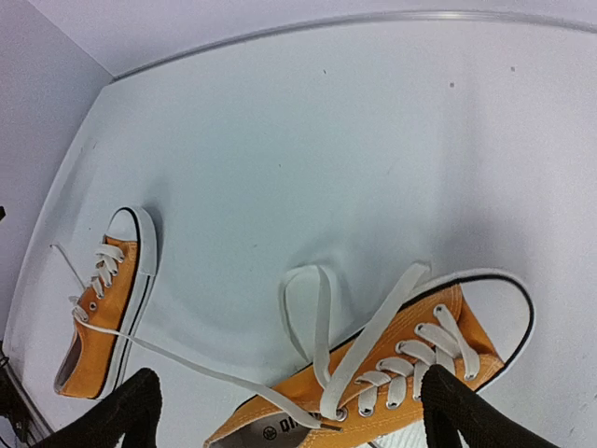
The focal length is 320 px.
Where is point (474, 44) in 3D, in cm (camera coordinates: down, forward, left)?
(-21.0, 29.3, -21.3)

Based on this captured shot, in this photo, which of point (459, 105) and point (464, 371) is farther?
point (459, 105)

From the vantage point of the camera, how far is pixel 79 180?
542 mm

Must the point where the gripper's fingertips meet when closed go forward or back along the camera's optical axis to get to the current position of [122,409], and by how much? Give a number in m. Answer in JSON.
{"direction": "back", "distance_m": 0.024}

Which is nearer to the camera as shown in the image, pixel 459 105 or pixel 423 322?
pixel 423 322

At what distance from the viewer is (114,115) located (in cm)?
57.9

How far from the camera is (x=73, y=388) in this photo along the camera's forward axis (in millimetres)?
273

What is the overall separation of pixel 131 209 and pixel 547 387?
1.479 ft

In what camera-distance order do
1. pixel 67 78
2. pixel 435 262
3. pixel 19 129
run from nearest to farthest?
pixel 435 262 < pixel 19 129 < pixel 67 78

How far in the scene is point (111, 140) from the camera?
0.54 meters

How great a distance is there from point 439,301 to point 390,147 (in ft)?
0.52

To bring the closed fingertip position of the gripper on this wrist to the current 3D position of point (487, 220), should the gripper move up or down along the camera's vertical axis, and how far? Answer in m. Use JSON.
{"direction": "up", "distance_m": 0.054}

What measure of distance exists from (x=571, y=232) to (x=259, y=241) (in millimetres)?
286

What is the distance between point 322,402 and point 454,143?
9.58 inches

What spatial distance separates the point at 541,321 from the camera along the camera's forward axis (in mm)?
185

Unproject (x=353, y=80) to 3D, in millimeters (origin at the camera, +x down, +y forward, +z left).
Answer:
(-166, 342, -71)

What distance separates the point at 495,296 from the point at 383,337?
8.0 centimetres

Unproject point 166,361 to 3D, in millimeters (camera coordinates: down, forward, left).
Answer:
(147, 307, 135)

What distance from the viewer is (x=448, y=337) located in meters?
0.17

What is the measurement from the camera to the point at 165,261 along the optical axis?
356mm

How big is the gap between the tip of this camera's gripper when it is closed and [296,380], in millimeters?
123

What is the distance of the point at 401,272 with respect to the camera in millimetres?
247

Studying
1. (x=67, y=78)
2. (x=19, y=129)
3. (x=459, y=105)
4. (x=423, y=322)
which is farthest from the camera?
(x=67, y=78)

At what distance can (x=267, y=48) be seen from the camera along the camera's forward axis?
43.5 cm

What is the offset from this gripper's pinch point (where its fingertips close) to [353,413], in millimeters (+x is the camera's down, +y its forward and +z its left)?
(63, 75, -35)
